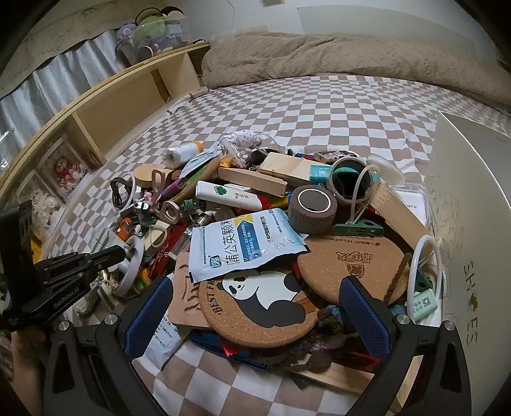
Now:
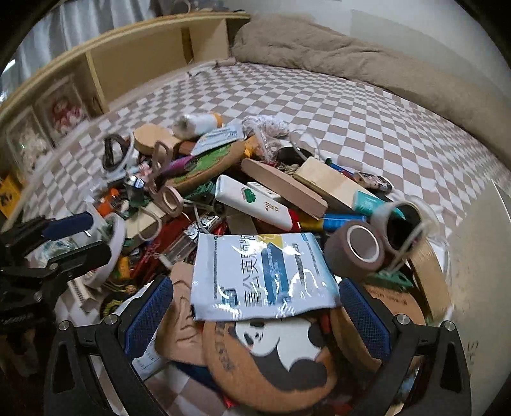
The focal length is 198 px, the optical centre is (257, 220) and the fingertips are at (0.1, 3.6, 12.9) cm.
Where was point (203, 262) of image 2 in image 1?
[196, 245]
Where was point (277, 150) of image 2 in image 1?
[248, 156]
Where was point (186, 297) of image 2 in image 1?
[189, 275]
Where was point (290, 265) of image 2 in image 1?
[259, 232]
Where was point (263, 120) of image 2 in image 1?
[236, 136]
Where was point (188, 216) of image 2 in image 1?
[186, 220]
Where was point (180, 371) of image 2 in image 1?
[197, 346]
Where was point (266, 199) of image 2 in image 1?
[237, 191]
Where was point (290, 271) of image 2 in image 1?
[259, 235]
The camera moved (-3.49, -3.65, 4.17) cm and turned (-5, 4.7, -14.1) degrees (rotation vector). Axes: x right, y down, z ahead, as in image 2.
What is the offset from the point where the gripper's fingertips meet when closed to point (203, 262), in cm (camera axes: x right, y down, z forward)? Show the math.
Match in image 1: (196, 245)
Lens distortion: small
Without the rotation = (196, 245) rotated by (5, -4.7, 14.1) degrees = (176, 210)
Shift in y = 210 − 262 = -52 px
Pixels from centre = 210 − 220 = -10 px
Depth = (focal length × move down − pixels from centre × move ahead) / shift = (198 × (-3.65) − (-10) × 4.17) / (-52) = (-722.7 − (-41.7)) / (-52) = -681 / (-52) = 13.1 cm
Right of the camera ≈ -3.7 cm
Down from the camera ≈ 2.9 cm
Offset = (right, down, depth) − fingertips = (-3.7, 2.9, 13.1) − (0.1, 3.6, 12.9) = (-3.8, -0.7, 0.2) cm
Between the fingers? maybe
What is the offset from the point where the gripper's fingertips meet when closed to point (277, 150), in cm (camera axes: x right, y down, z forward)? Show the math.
Match in image 1: (248, 156)
Lens distortion: small
Without the rotation = (248, 156) rotated by (5, -4.7, 14.1) degrees = (250, 134)
Shift in x = 250 − 277 = -27 px
Pixels from centre = 250 − 257 = -7 px
Depth = (focal length × move right − pixels from centre × move ahead) / shift = (198 × (-3.49) − (-7) × 4.17) / (-27) = (-691.02 − (-29.19)) / (-27) = -661.83 / (-27) = 24.5 cm
Right of the camera ≈ 2.5 cm
Down from the camera ≈ -9.0 cm
Offset = (right, down, depth) − fingertips = (2.5, -9.0, 24.5) − (0.1, 3.6, 12.9) = (2.4, -12.6, 11.6) cm
Between the fingers? no
